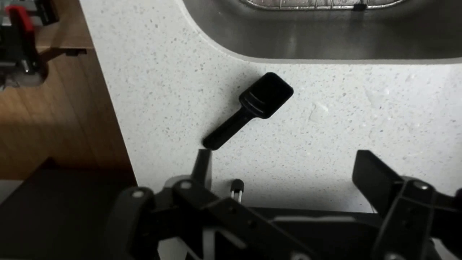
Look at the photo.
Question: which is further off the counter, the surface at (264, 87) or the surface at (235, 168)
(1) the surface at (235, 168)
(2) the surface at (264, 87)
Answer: 2

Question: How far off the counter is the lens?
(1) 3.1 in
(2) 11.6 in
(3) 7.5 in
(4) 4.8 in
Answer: 2

